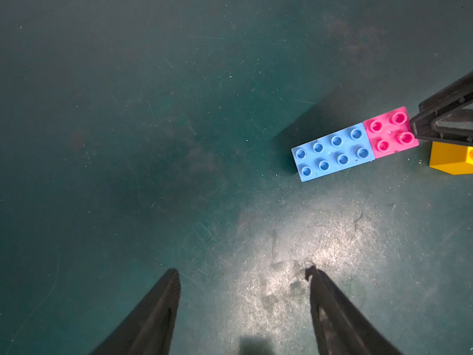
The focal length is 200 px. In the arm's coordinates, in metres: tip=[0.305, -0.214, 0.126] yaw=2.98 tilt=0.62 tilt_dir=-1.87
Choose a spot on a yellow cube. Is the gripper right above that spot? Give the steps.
Yellow cube: pixel (452, 159)
Where the gripper would land: (233, 238)
Offset right in the image ≈ 0.226 m
Offset up in the image ≈ 0.074 m
Image right, in the arm's axes = (cos(yaw), sin(yaw)) = (cos(2.98), sin(2.98)) = (-0.987, 0.161)
Image up, in the arm's axes = (-sin(yaw), cos(yaw)) = (-0.161, -0.987)
Move = offset right × image right + offset up × image up = 0.226 × (-0.987, 0.161) + 0.074 × (-0.161, -0.987) = (-0.235, -0.037) m
Goal = tip + move = (0.305, -0.214) + (-0.235, -0.037) = (0.070, -0.251) m
Length of the move = √((-0.235)² + (-0.037)²) = 0.238 m
Lined up (within 0.02 m)? 0.238 ≥ 0.02, so no
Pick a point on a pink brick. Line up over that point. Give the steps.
Pink brick: pixel (391, 138)
Where the gripper would land: (233, 238)
Offset right in the image ≈ 0.125 m
Offset up in the image ≈ 0.081 m
Image right, in the arm's axes = (cos(yaw), sin(yaw)) = (cos(2.98), sin(2.98)) = (-0.987, 0.161)
Image up, in the arm's axes = (-sin(yaw), cos(yaw)) = (-0.161, -0.987)
Move = offset right × image right + offset up × image up = 0.125 × (-0.987, 0.161) + 0.081 × (-0.161, -0.987) = (-0.136, -0.060) m
Goal = tip + move = (0.305, -0.214) + (-0.136, -0.060) = (0.169, -0.274) m
Length of the move = √((-0.136)² + (-0.060)²) = 0.149 m
Lined up before moving (within 0.02 m)? 0.149 ≥ 0.02, so no
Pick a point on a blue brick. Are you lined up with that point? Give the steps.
Blue brick: pixel (339, 151)
Where the gripper would land: (233, 238)
Offset right in the image ≈ 0.085 m
Offset up in the image ≈ 0.074 m
Image right, in the arm's axes = (cos(yaw), sin(yaw)) = (cos(2.98), sin(2.98)) = (-0.987, 0.161)
Image up, in the arm's axes = (-sin(yaw), cos(yaw)) = (-0.161, -0.987)
Move = offset right × image right + offset up × image up = 0.085 × (-0.987, 0.161) + 0.074 × (-0.161, -0.987) = (-0.096, -0.059) m
Goal = tip + move = (0.305, -0.214) + (-0.096, -0.059) = (0.209, -0.273) m
Length of the move = √((-0.096)² + (-0.059)²) = 0.113 m
Lined up (within 0.02 m)? 0.113 ≥ 0.02, so no
